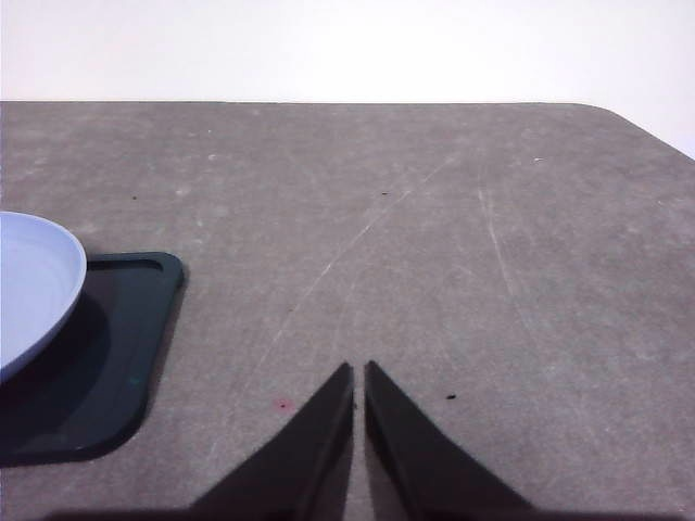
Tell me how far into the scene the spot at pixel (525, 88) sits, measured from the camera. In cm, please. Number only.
69.4
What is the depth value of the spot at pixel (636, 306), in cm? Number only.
33.4
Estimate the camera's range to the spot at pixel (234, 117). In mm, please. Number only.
617
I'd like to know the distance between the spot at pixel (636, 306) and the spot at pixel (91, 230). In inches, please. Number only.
16.0
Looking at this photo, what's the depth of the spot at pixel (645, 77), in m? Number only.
0.695
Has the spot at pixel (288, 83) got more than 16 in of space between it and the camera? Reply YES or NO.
YES
